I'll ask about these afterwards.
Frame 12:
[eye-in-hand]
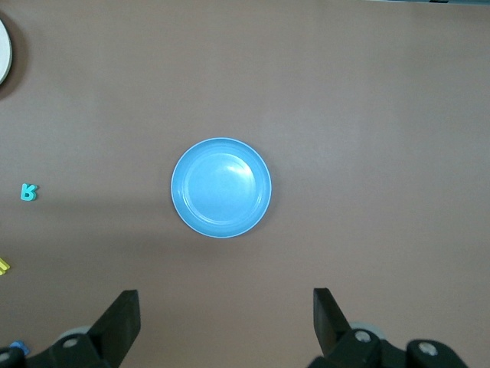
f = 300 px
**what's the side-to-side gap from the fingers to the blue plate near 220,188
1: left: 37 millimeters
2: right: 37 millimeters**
1

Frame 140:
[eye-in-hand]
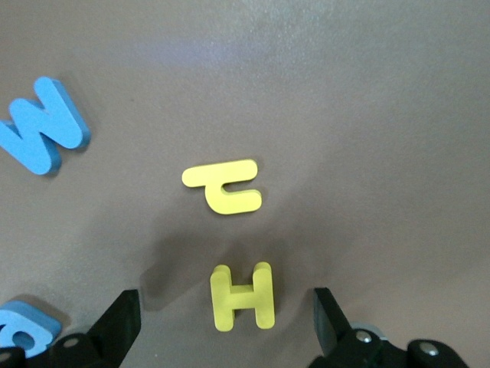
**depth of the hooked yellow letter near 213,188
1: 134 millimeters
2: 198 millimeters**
1

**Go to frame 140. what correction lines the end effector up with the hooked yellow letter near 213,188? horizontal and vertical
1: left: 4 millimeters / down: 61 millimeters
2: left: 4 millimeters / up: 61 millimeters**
2

